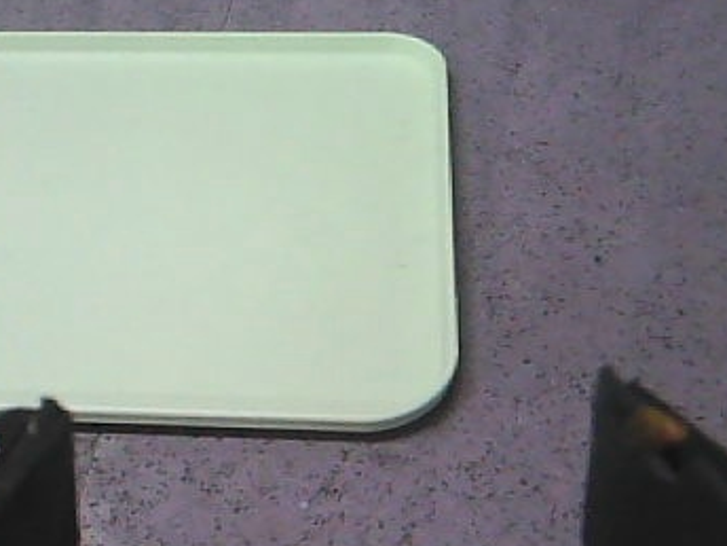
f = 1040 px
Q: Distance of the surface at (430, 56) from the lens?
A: 53.9 centimeters
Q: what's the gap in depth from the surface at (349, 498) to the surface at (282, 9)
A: 24.8 centimeters
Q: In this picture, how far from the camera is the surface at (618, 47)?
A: 56.4 centimeters
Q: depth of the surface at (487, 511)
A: 35.1 centimeters
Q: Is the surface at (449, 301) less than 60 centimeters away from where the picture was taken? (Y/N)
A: Y
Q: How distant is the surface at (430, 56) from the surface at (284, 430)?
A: 24.3 centimeters
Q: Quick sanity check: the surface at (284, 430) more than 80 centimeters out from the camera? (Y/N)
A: N
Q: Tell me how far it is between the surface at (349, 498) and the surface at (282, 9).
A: 34.1 centimeters
